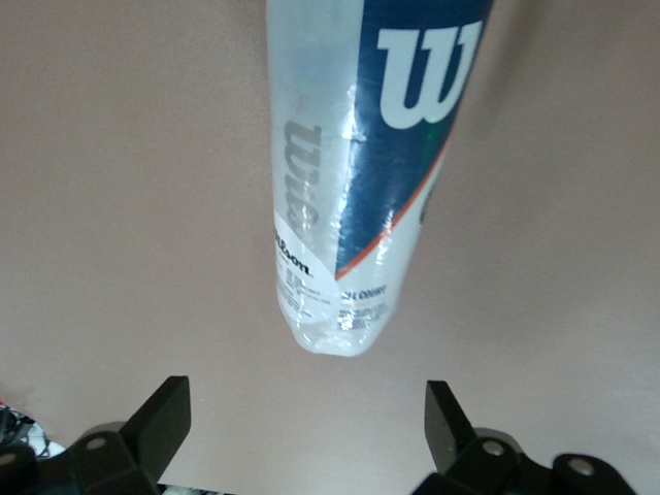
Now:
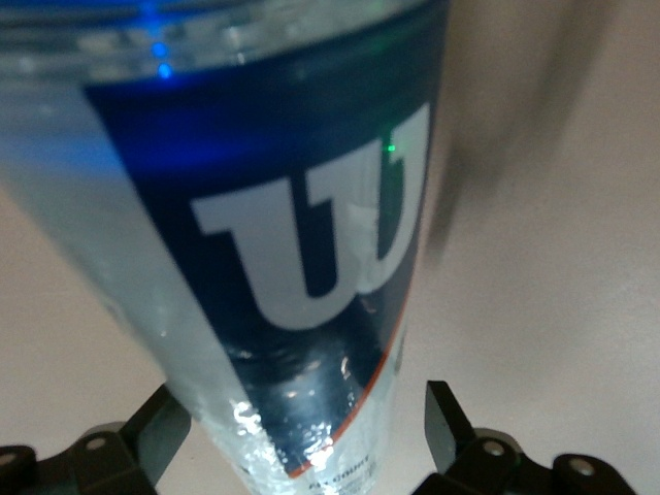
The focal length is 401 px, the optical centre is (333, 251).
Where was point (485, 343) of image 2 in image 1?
[479, 271]
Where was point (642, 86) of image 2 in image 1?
[618, 71]
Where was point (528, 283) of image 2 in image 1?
[521, 218]
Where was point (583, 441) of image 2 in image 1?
[541, 406]
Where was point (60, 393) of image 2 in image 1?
[147, 243]
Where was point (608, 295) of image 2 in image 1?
[579, 245]
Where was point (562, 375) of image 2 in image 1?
[534, 322]
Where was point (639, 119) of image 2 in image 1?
[614, 95]
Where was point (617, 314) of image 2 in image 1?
[584, 266]
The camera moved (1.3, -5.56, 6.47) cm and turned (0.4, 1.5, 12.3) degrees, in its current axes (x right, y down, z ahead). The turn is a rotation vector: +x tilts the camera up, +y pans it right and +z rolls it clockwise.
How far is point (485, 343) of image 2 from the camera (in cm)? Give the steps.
Match in image 1: (479, 271)
Lens distortion: small
Without the rotation = (479, 271) rotated by (-0.4, -1.5, -12.3) degrees = (469, 243)
Parallax in y = 243 - 343 = -100 px
Pixels from centre = 243 - 251 = -8 px
Depth = (focal length * move down - pixels from centre * move ahead) / parallax = (401 * (-5.56) - (-8) * 6.47) / (-100) = (-2229.56 - (-51.76)) / (-100) = -2177.8 / (-100) = 21.8 cm
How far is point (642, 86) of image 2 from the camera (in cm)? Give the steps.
Match in image 1: (618, 71)
Lens distortion: small
Without the rotation = (618, 71) rotated by (-0.4, -1.5, -12.3) degrees = (558, 23)
Parallax in x = 558 - 642 = -84 px
Pixels from centre = 558 - 333 = 225 px
Depth = (focal length * move right - pixels from centre * move ahead) / parallax = (401 * 1.3 - 225 * 6.47) / (-84) = (521.3 - 1455.75) / (-84) = -934.45 / (-84) = 11.1 cm
